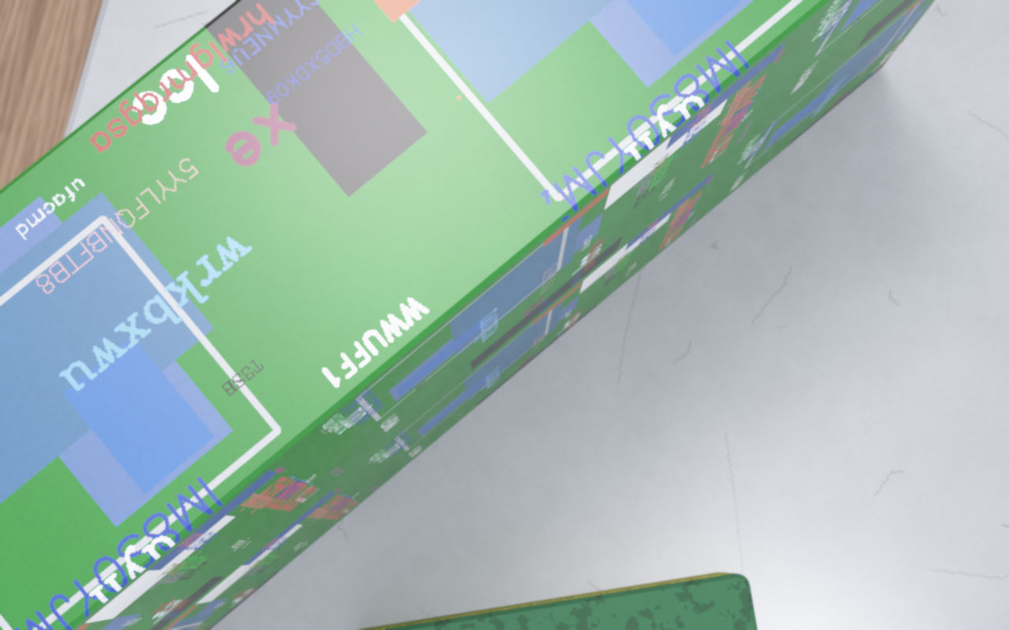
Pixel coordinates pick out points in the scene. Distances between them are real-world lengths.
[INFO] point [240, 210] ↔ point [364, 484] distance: 15.7 centimetres
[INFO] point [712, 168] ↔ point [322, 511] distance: 11.2 centimetres
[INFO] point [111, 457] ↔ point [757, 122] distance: 15.1 centimetres
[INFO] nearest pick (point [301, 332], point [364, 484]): Point [301, 332]
